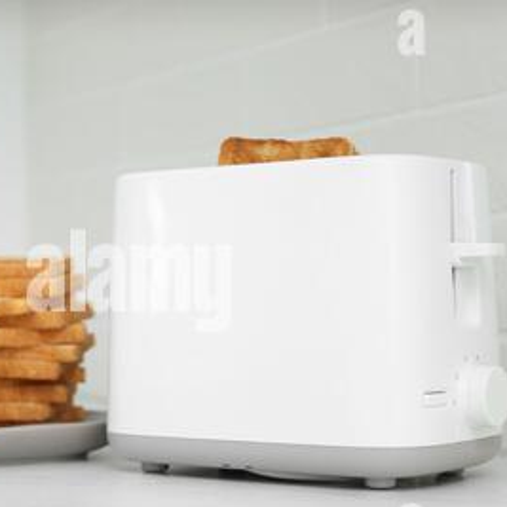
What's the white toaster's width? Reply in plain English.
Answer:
About 0.26 m.
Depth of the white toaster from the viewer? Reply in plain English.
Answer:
I'd say 1.31 m.
